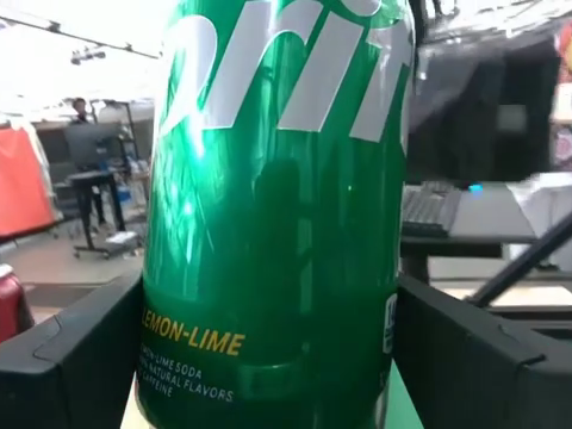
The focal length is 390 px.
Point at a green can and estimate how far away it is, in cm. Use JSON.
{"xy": [279, 162], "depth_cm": 7.5}
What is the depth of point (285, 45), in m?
0.074
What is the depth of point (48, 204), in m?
4.811
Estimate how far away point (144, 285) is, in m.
0.092
